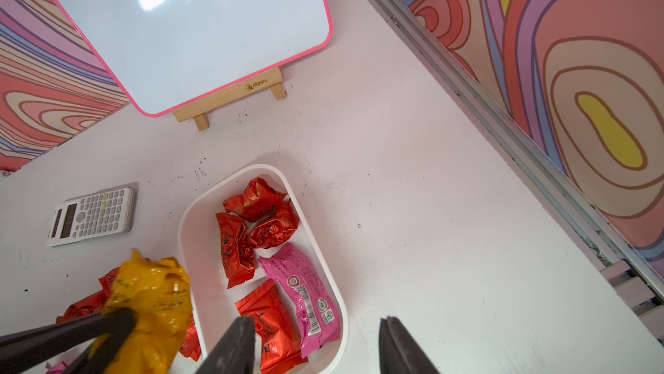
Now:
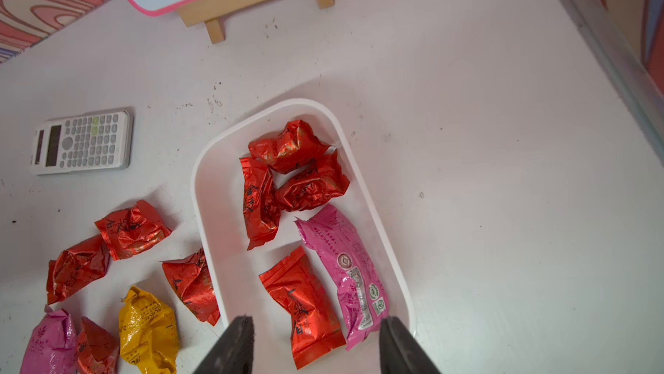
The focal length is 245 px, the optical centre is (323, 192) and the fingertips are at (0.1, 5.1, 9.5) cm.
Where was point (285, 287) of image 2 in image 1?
[256, 312]
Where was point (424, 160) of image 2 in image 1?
[358, 199]
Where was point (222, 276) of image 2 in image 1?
[203, 312]
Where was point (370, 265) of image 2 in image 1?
[319, 284]
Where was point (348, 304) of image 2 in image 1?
[303, 318]
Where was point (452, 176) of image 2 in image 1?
[380, 208]
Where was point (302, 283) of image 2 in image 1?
[270, 308]
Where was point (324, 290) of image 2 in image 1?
[289, 313]
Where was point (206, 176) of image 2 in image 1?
[190, 231]
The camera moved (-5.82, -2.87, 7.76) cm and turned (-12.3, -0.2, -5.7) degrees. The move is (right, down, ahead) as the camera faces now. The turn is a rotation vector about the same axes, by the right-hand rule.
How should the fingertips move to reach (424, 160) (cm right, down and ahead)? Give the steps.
Same point in image 1: (358, 199)
Lens distortion: small
Without the rotation = (358, 199) rotated by (12.3, 0.2, 5.7) degrees = (361, 150)
Disparity in x = 361 − 424 = -63 px
Pixels from centre = 361 − 323 = 38 px
Depth = (focal length × move right − pixels from centre × move ahead) ÷ disparity = (245 × (-5.82) − 38 × 7.76) ÷ (-63) = (-1425.9 − 294.88) ÷ (-63) = -1720.78 ÷ (-63) = 27.3 cm
Right of the camera ≈ 11.3 cm
Down from the camera ≈ -3.3 cm
Offset = (right, down, depth) − fingertips = (11.3, -3.3, 27.3) − (0.1, 5.1, 9.5) = (11.2, -8.4, 17.8) cm
Between the fingers? no
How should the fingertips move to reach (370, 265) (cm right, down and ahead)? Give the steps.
Same point in image 1: (319, 284)
Lens distortion: small
Without the rotation = (319, 284) rotated by (12.3, 0.2, 5.7) degrees = (314, 227)
Disparity in x = 314 − 370 = -56 px
Pixels from centre = 314 − 323 = -9 px
Depth = (focal length × move right − pixels from centre × move ahead) ÷ disparity = (245 × (-5.82) − (-9) × 7.76) ÷ (-56) = (-1425.9 − (-69.84)) ÷ (-56) = -1356.06 ÷ (-56) = 24.2 cm
Right of the camera ≈ 4.7 cm
Down from the camera ≈ 6.8 cm
Offset = (right, down, depth) − fingertips = (4.7, 6.8, 24.2) − (0.1, 5.1, 9.5) = (4.6, 1.7, 14.7) cm
Between the fingers? no
